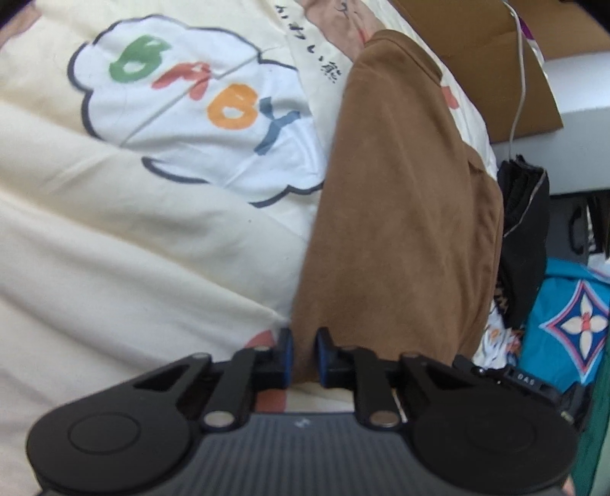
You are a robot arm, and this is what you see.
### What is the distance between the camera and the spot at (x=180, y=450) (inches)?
1.9 inches.

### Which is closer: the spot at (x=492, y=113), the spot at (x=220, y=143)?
The spot at (x=220, y=143).

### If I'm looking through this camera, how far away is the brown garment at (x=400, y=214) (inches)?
9.0 inches.

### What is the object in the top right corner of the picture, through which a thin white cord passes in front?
A piece of brown cardboard.

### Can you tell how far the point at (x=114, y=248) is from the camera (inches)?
4.7 inches.

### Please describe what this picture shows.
A black gripper is positioned over a folded brown cloth item lying on a cream printed sheet, with cardboard and assorted items along the right side.

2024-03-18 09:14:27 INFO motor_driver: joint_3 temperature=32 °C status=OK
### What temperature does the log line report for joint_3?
The log line reports a temperature of 32 °C for joint_3.

